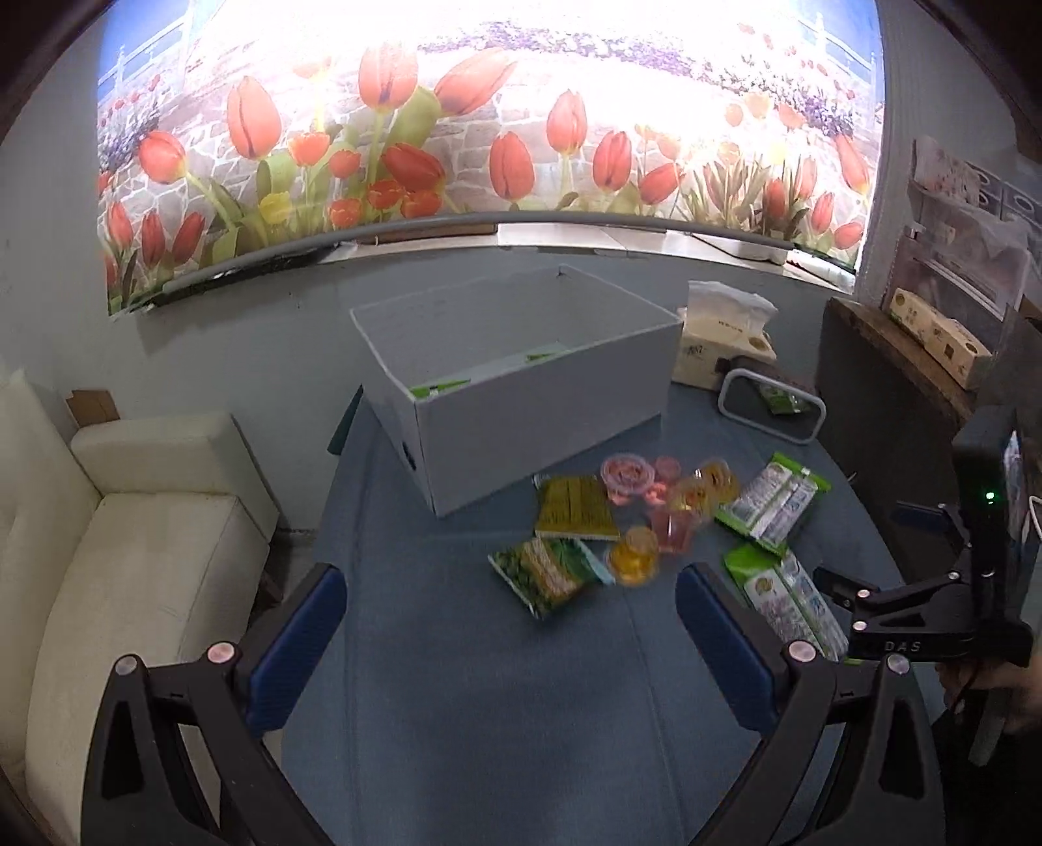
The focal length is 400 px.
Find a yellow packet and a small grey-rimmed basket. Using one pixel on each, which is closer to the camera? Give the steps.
Yellow packet: pixel (577, 508), depth ≈ 31.8 cm
Small grey-rimmed basket: pixel (772, 404), depth ≈ 40.3 cm
Compare the depths: 31.8 < 40.3
Closer: yellow packet
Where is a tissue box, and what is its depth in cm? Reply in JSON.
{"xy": [723, 345], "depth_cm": 43.9}
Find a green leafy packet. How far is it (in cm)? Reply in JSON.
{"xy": [548, 573], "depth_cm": 27.8}
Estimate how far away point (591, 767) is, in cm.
18.9
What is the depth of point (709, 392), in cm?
48.9
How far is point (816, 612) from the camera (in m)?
0.240
